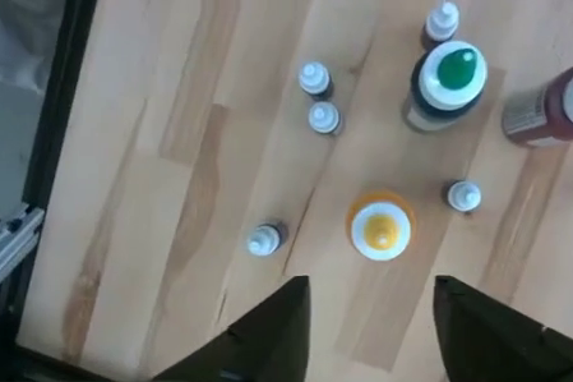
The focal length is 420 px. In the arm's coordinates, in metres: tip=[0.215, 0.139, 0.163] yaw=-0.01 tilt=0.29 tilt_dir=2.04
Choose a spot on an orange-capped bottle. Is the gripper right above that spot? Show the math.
Orange-capped bottle: pixel (378, 229)
Spot straight below the gripper: (387, 253)
Error right in the picture ≈ -0.004 m
Error up in the picture ≈ 0.010 m
Picture right, in the arm's axes = (cos(yaw), sin(yaw)) = (cos(-0.01), sin(-0.01)) = (1.000, -0.010)
Picture up, in the arm's axes = (-sin(yaw), cos(yaw)) = (0.010, 1.000)
Move = error right · picture right + error up · picture up = -0.004 · (1.000, -0.010) + 0.010 · (0.010, 1.000) = (-0.004, 0.010) m
Goal = tip + move = (0.215, 0.139) + (-0.004, 0.010) = (0.211, 0.149) m
Distance to move = √((-0.004)² + 0.010²) = 0.011 m
Lined up (within 0.02 m)? 0.011 < 0.02, so yes
